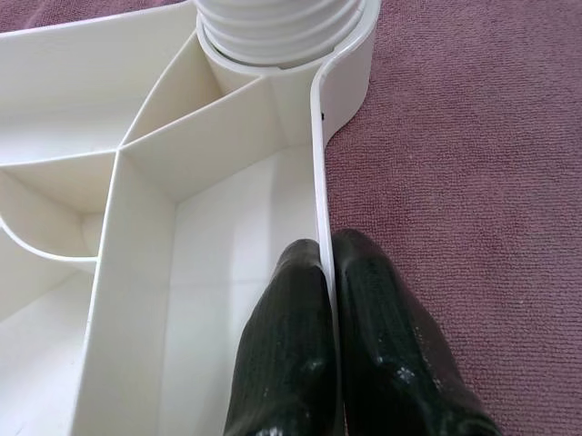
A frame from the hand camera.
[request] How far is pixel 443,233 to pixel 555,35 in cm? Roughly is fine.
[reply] Around 10 centimetres
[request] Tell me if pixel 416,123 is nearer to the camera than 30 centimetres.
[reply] Yes
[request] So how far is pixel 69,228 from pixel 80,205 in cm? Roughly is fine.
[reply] Around 1 centimetre
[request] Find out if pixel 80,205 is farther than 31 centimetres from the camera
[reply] No
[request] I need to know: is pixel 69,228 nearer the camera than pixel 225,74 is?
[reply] No
